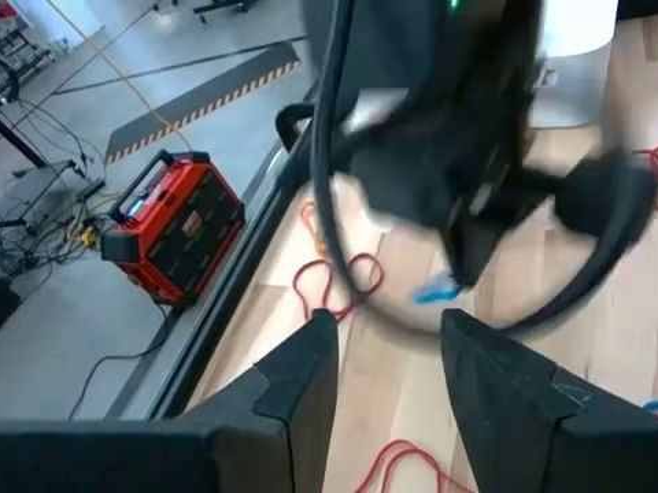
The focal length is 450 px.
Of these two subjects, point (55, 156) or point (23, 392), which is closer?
point (23, 392)

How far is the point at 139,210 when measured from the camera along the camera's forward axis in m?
1.62

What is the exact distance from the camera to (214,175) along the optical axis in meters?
1.79

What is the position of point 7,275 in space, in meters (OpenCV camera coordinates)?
(-1.714, 0.158, 2.438)

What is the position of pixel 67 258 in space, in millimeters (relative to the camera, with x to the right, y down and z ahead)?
(-1384, 62, 2415)

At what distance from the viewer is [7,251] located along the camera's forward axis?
258.6cm

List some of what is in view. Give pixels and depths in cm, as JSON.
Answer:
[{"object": "table", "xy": [512, 390], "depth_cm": 6.8}]

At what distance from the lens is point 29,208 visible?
111.20 inches

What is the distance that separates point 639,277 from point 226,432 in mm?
349

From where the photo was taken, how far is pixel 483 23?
16.8 centimetres

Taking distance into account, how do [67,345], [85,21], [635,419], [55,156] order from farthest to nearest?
[85,21] > [55,156] > [67,345] > [635,419]

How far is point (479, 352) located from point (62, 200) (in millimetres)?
3320

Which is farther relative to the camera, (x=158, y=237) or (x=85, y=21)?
(x=85, y=21)

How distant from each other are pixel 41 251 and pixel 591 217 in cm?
295.2

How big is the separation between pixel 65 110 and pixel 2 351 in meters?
2.77

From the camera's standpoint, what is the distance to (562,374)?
0.07 m

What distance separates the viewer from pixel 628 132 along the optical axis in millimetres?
390

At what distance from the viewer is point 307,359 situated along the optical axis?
77 millimetres
